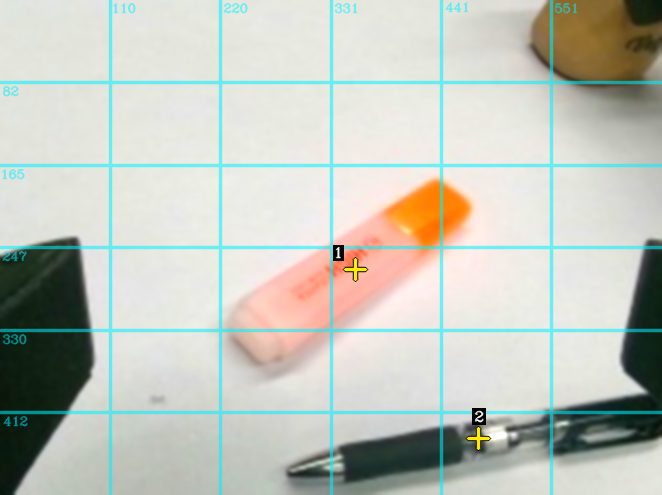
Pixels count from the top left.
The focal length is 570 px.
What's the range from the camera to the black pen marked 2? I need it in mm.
The black pen marked 2 sits 179 mm from the camera.

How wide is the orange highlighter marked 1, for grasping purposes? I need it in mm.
Width-wise, the orange highlighter marked 1 comes in at 23 mm.

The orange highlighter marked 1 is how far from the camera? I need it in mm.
Judging by eye, the orange highlighter marked 1 is 207 mm from the camera.

